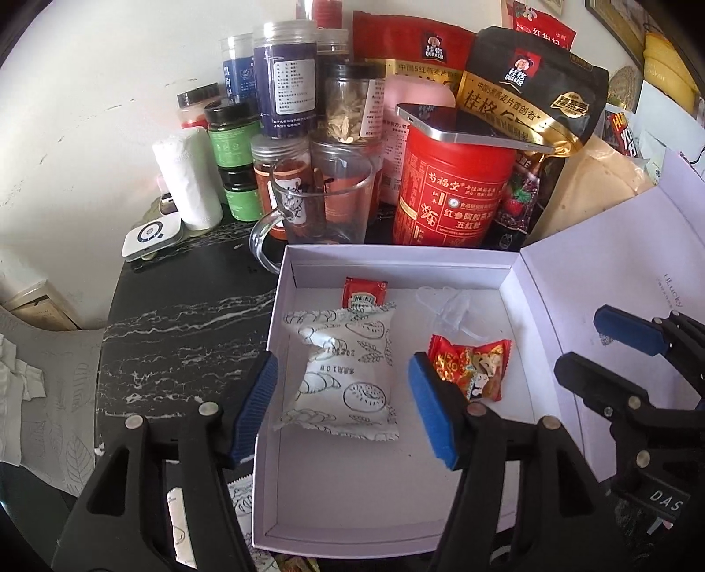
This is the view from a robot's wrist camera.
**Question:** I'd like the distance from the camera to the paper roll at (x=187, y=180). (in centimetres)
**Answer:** ~27.4 cm

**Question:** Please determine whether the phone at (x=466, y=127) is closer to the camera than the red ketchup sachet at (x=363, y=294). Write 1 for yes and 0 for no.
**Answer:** 1

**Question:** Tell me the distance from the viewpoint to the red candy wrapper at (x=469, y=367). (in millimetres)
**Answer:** ~195 mm

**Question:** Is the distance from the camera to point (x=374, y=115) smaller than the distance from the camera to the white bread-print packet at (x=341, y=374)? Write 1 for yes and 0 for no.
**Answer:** 0

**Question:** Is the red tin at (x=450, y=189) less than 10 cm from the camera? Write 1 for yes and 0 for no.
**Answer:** 0

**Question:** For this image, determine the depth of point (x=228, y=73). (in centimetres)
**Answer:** ~25.3 cm

